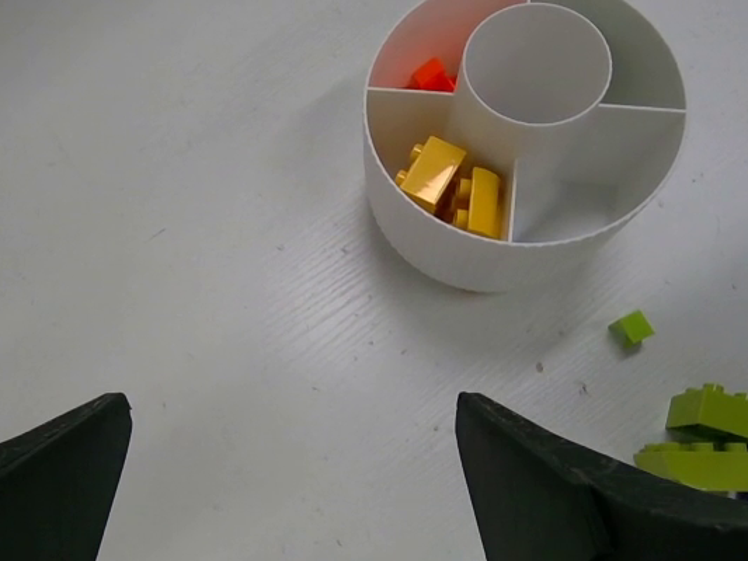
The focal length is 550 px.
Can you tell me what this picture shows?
A gripper's two dark fingers hover over a pale surface with a divided round container holding toy bricks, and some green pieces lie off to the right.

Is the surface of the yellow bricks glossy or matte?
Glossy

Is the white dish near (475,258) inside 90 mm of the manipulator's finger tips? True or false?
false

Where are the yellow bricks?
In the round white container

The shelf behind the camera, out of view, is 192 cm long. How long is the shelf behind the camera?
The shelf behind the camera is 192 cm long.

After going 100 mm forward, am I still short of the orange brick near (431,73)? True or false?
true

